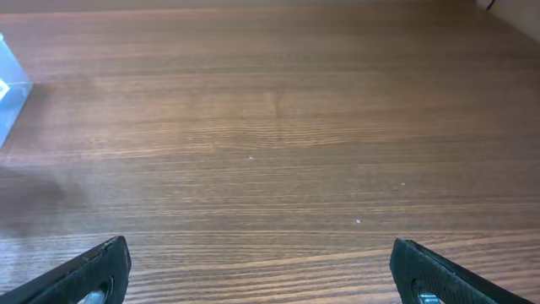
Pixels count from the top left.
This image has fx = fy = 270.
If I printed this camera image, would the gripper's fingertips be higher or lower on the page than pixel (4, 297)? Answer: Higher.
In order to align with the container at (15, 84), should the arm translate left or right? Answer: Left.
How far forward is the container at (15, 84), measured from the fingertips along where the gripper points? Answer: 26.7 cm.
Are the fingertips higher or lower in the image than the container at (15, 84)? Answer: Lower.
